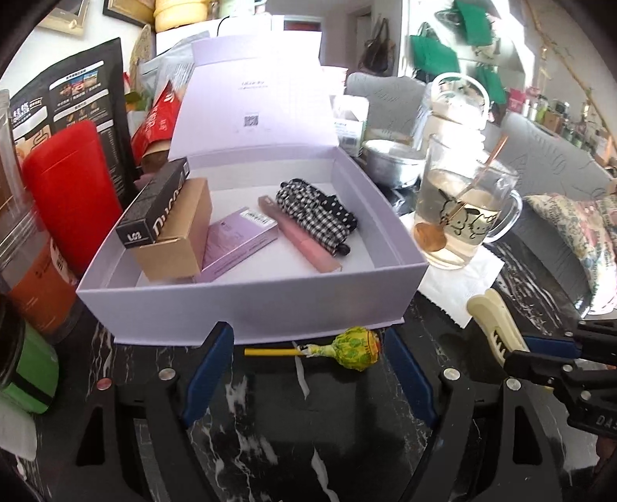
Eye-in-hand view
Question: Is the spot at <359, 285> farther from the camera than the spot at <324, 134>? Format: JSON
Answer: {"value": false}

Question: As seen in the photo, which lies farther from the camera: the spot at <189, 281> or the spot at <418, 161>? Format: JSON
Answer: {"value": "spot at <418, 161>"}

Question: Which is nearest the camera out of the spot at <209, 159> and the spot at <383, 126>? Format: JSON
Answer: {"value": "spot at <209, 159>"}

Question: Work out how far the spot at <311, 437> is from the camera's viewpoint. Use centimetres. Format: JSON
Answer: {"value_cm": 10.0}

